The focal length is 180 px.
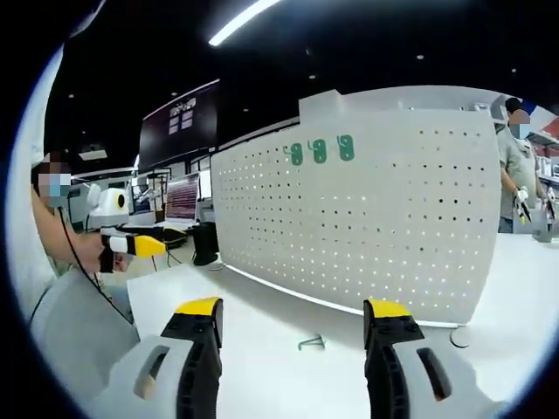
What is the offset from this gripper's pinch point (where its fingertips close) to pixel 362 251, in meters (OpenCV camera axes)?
(0.113, 0.009, 0.173)

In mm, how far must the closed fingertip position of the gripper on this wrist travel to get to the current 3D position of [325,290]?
261

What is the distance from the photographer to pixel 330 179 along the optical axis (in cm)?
31.6

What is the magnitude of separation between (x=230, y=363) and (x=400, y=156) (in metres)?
0.41

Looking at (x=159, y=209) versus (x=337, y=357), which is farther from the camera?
(x=159, y=209)

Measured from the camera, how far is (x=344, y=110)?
2555 millimetres

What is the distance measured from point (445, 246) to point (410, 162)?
0.14 meters

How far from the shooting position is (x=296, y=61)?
1.95 metres

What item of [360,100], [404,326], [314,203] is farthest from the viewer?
[360,100]

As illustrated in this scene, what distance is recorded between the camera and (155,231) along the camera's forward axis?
0.27 meters

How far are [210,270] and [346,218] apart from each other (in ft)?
1.55

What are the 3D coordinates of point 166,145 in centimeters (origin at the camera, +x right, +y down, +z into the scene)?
(-60.5, -34.0, 71.0)

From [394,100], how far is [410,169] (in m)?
2.78

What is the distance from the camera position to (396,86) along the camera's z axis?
78.72 inches

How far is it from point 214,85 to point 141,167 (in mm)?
600

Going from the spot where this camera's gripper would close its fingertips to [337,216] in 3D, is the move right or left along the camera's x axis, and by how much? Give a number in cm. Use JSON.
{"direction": "right", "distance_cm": 7.2}

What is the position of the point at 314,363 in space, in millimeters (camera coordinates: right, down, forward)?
(36, 223, 209)

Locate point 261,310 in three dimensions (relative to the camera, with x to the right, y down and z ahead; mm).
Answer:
(-61, 205, 356)

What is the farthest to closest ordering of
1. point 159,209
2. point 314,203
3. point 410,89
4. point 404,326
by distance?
point 159,209 > point 410,89 > point 314,203 > point 404,326

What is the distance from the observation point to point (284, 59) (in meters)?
1.92

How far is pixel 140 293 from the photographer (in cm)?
36.1

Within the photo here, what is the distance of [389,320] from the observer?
0.07 metres

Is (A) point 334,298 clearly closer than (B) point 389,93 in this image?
Yes

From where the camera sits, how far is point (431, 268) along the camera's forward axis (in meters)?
0.23

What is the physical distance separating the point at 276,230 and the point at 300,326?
21.4 centimetres

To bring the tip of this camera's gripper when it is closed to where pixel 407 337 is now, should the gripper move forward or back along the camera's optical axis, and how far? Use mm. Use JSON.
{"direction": "back", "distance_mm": 76}

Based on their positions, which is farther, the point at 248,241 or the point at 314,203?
the point at 248,241
